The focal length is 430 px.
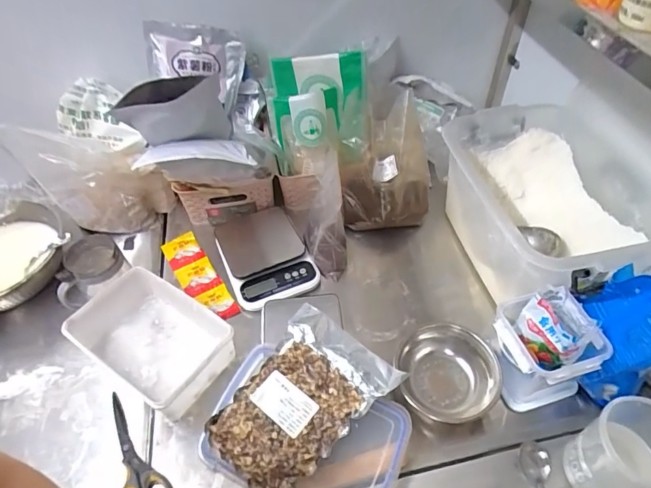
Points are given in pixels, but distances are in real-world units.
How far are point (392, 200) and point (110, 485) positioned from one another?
1.848ft

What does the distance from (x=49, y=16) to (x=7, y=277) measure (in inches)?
22.30

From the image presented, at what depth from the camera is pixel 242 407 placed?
1.791 feet

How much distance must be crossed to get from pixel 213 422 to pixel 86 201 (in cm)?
46.6

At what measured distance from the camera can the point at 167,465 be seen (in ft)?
1.890

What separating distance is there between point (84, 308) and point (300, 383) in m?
0.363

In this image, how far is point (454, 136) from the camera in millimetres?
731

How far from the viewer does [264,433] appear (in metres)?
0.525

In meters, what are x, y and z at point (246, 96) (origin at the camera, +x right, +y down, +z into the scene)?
(-0.145, -0.274, 0.809)

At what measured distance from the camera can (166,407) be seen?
0.568m

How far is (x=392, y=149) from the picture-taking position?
0.744 m

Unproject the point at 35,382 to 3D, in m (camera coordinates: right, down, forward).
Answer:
(-0.428, 0.206, 0.656)

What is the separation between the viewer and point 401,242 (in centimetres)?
80.9

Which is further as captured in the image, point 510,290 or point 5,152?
point 5,152

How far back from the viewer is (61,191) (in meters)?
0.751

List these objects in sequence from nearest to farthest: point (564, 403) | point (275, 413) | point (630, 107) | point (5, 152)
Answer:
point (275, 413), point (564, 403), point (630, 107), point (5, 152)

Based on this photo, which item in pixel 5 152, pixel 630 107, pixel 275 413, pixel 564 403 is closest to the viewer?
pixel 275 413

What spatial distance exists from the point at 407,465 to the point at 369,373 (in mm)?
127

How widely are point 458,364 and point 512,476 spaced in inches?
5.93

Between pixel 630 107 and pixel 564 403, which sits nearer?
pixel 564 403

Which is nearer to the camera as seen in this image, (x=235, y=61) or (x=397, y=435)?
(x=397, y=435)

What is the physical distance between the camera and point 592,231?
2.268 feet

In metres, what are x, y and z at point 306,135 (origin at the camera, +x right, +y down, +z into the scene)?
(-0.032, -0.191, 0.762)
